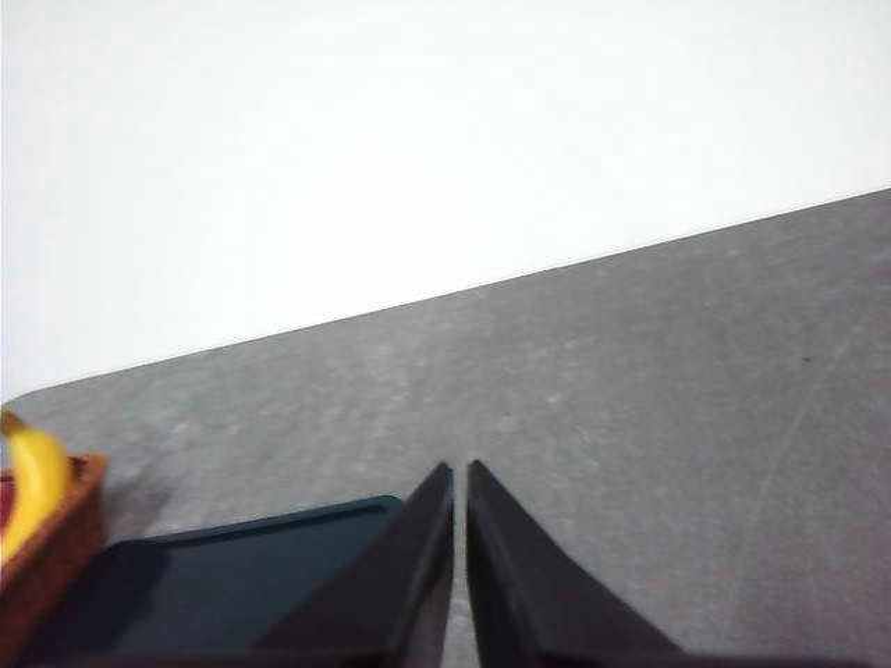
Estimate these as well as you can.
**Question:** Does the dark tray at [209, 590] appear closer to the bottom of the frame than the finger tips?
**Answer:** yes

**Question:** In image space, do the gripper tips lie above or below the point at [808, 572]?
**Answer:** above

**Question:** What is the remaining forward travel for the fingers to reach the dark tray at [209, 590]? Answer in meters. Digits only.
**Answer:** 0.23

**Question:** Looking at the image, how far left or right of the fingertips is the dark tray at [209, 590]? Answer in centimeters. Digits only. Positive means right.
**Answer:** -17

